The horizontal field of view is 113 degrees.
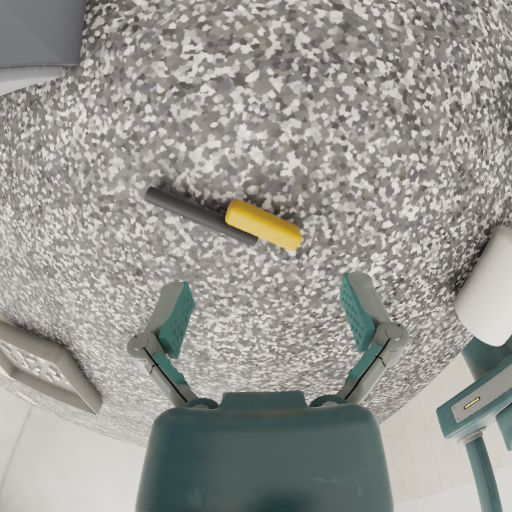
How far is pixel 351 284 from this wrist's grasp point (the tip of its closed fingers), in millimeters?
39

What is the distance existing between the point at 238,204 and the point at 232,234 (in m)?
0.02

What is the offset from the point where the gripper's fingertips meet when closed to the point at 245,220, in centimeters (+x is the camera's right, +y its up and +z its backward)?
(-1.1, 3.8, -4.9)

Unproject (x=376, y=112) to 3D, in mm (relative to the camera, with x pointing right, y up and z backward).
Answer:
(80, 95, -141)

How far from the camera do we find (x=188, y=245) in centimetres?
20.4

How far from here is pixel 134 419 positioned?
47.1 cm

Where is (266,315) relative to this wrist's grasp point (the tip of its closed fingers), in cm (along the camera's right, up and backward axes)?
(0.6, -4.2, -12.7)

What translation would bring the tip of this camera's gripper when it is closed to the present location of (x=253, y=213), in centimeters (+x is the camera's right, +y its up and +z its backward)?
(-0.6, 4.3, -5.0)

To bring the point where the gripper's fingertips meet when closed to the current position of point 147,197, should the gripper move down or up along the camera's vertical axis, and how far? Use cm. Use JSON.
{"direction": "up", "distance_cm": 5.5}

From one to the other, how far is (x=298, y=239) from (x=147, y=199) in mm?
108

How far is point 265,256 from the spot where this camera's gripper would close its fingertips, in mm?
90

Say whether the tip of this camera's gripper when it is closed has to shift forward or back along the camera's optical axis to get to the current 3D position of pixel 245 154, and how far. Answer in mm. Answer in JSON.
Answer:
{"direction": "forward", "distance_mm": 43}

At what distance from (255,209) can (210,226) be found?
33 mm

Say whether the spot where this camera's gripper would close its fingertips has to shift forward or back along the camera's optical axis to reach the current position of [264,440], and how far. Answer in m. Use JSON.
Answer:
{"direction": "back", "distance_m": 0.073}

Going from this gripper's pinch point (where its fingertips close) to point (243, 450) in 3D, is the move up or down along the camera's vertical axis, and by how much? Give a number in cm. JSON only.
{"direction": "down", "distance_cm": 2.6}

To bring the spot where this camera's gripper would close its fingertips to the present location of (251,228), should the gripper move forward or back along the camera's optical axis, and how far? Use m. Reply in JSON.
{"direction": "forward", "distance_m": 0.052}

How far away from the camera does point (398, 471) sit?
61.93 inches

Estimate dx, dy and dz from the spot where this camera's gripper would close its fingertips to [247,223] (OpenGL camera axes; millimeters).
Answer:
(-10, 37, -50)

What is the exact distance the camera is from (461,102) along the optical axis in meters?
0.13

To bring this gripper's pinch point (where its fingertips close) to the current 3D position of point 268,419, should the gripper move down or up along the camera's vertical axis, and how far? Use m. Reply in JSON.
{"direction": "down", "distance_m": 0.022}
